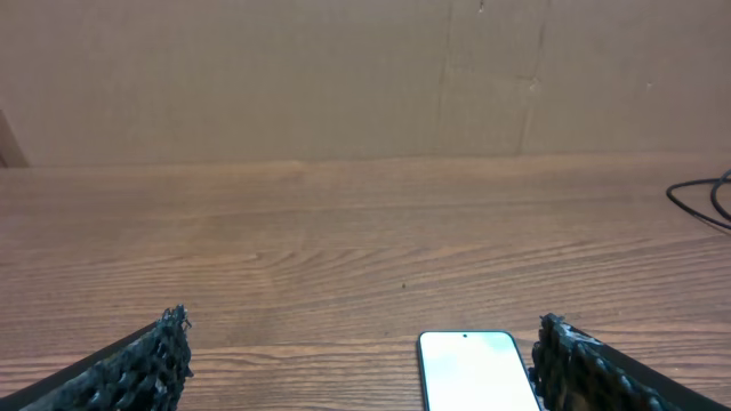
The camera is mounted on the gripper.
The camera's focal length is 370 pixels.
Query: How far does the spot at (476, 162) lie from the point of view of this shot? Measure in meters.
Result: 0.604 meters
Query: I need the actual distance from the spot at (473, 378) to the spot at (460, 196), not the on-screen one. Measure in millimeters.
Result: 279 millimeters
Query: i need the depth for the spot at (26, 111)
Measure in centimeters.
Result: 56.2 centimeters
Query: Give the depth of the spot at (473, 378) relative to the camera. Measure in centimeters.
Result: 26.9 centimeters
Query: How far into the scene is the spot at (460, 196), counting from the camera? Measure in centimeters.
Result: 50.5 centimeters
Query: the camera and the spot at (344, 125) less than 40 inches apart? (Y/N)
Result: Y
